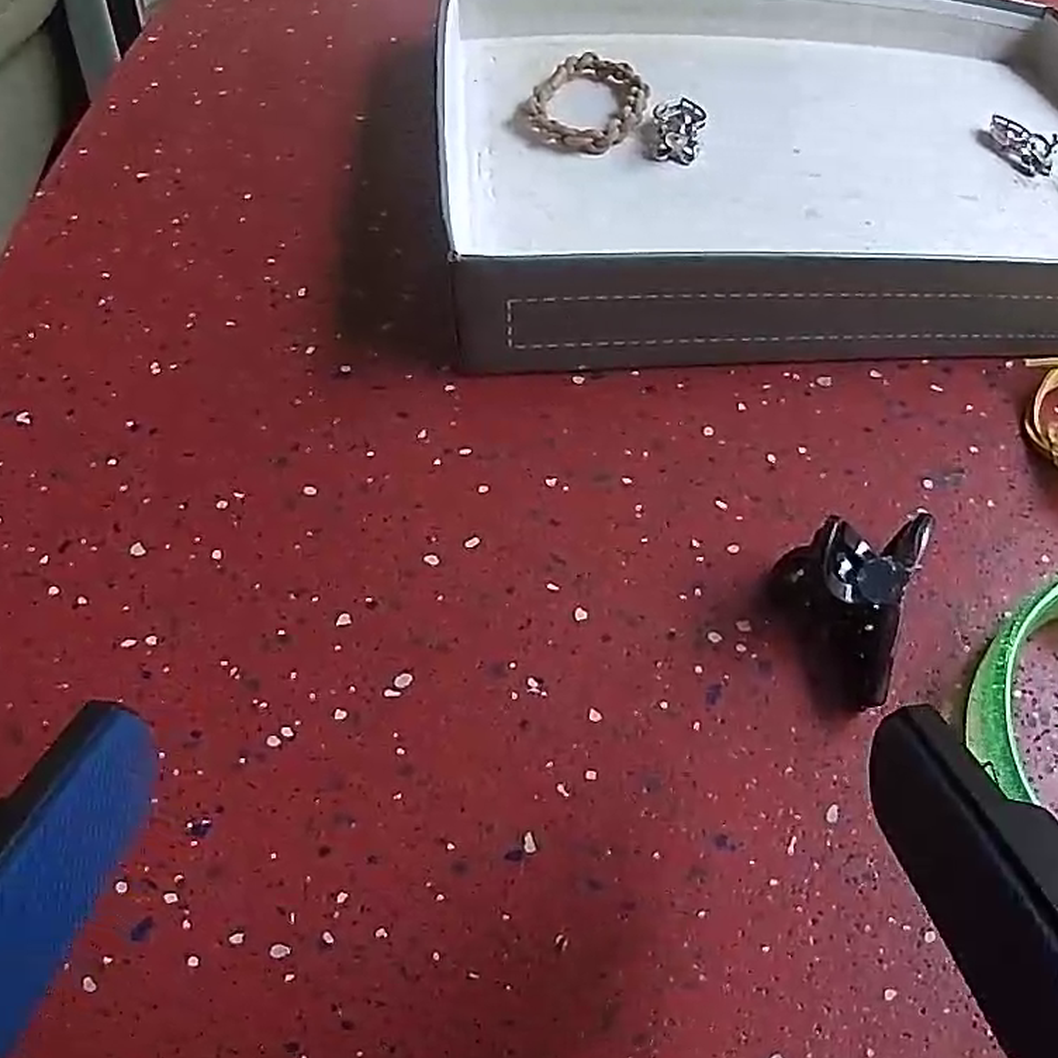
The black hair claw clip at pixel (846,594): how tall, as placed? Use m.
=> 0.020 metres.
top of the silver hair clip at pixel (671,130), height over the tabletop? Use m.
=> 0.015 metres.
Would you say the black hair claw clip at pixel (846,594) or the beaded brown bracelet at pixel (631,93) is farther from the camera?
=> The beaded brown bracelet.
